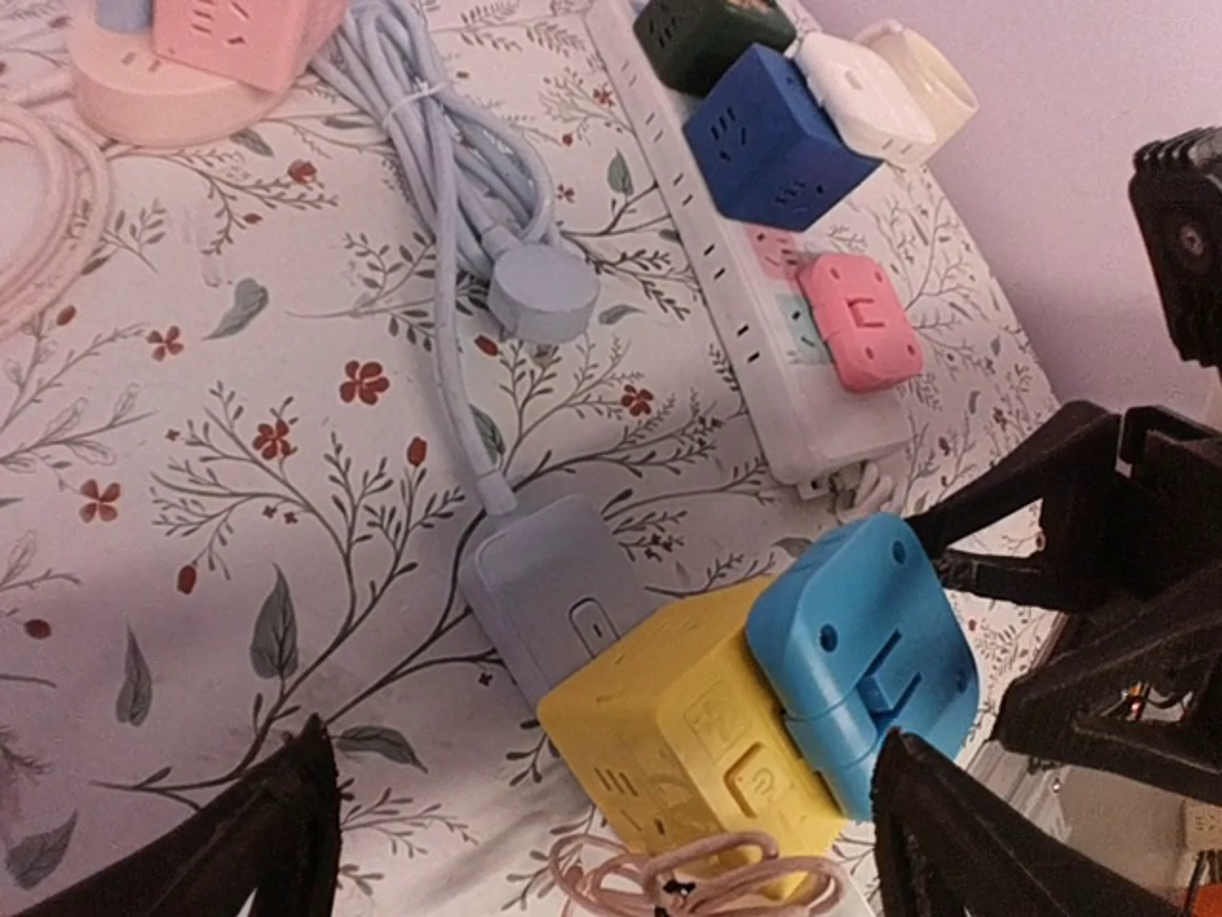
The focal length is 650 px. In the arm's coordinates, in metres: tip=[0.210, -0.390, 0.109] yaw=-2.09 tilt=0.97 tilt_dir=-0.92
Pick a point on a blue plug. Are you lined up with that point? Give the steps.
Blue plug: at (854, 639)
Spot straight below the gripper: (440, 747)
Error right in the picture ~ 0.056 m
Error up in the picture ~ 0.024 m
Picture right, in the arm's axes = (cos(yaw), sin(yaw)) = (cos(-2.09), sin(-2.09)) = (-0.496, -0.868)
Picture up, in the arm's axes = (-sin(yaw), cos(yaw)) = (0.868, -0.496)
Move = error right * picture right + error up * picture up = 0.056 * (-0.496, -0.868) + 0.024 * (0.868, -0.496) = (-0.007, -0.061) m
Goal = tip + move = (0.210, -0.390) + (-0.007, -0.061) = (0.203, -0.451) m
Length of the move = sqrt((-0.007)**2 + (-0.061)**2) = 0.061 m
Lined up (within 0.02 m)? 0.061 >= 0.02, so no
